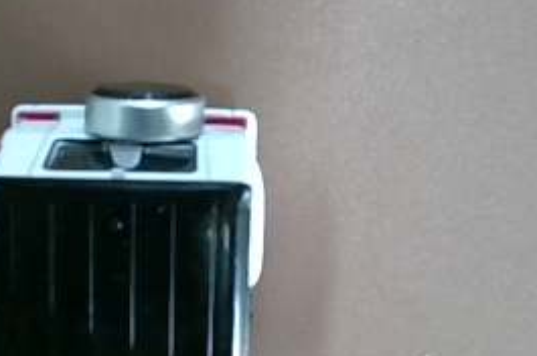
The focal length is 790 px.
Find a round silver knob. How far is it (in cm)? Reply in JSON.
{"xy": [122, 112], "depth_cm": 12.9}
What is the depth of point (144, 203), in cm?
12.1
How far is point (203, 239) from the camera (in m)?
0.12
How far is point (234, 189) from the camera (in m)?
0.12
